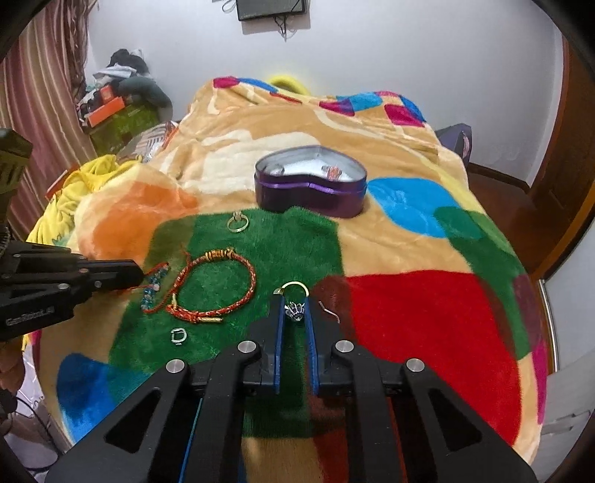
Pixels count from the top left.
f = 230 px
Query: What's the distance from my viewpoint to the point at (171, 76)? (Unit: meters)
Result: 1.160m
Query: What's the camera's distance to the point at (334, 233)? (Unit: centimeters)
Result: 16.3cm
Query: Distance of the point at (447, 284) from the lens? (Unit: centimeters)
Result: 12.6cm
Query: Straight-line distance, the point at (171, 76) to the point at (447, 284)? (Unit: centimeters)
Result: 188.9cm
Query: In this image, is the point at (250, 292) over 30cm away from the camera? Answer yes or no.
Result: no
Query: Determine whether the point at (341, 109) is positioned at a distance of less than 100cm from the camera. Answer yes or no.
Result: yes
